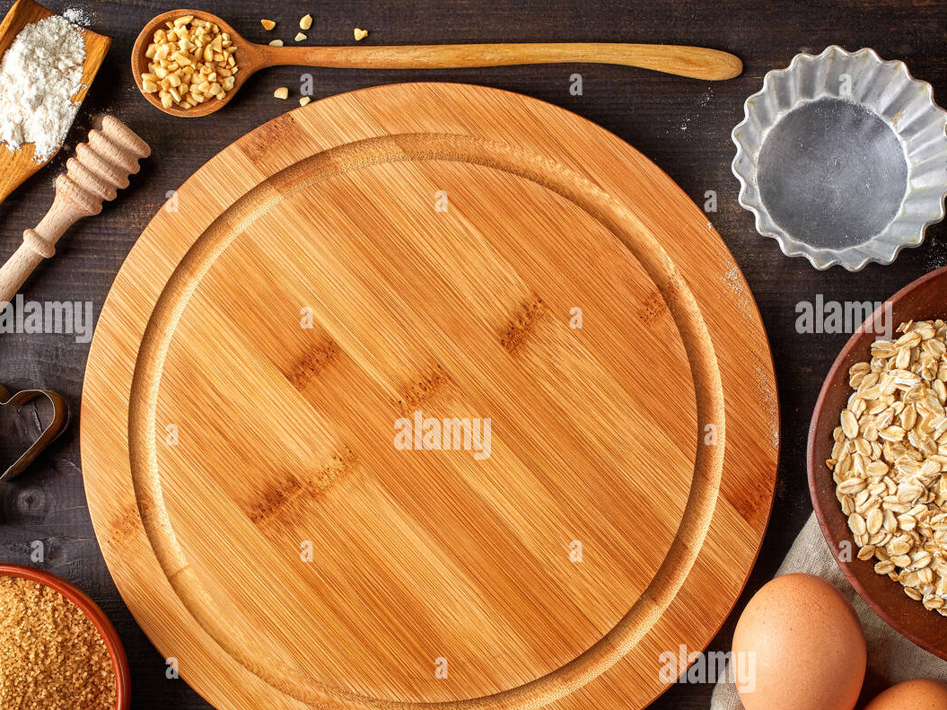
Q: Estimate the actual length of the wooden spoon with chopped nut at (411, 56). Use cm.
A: ~21.4 centimetres
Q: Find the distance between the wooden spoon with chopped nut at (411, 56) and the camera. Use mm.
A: ~349 millimetres
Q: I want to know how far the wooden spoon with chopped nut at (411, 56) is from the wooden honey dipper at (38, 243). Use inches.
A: ~5.8 inches
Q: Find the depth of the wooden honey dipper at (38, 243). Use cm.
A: ~34.7 centimetres
